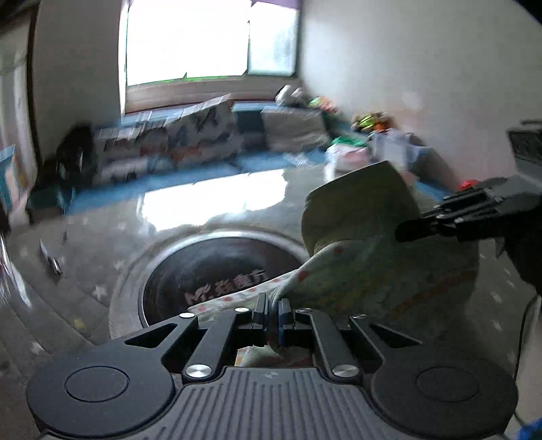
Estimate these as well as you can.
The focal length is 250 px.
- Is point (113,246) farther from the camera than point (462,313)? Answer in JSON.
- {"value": true}
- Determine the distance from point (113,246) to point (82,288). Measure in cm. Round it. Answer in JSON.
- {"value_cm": 10}
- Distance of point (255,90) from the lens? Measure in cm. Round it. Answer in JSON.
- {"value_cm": 251}
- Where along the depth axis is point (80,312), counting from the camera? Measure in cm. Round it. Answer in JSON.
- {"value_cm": 24}
